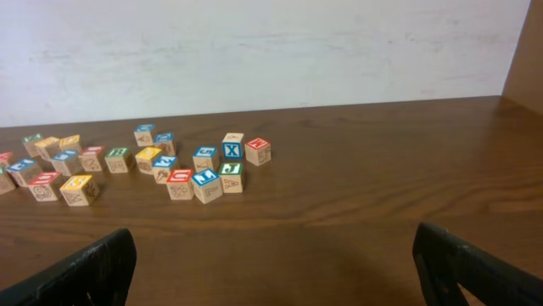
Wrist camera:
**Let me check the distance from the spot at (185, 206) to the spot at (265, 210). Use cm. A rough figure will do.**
About 11 cm apart.

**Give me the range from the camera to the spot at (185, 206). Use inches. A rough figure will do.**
Around 14 in.

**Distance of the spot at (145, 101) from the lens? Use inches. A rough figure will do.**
It's about 24 in away.

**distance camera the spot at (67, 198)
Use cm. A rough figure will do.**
Roughly 37 cm from the viewpoint.

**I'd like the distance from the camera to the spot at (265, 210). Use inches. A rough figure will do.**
Approximately 14 in.

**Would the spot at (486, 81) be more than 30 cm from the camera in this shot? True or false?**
True

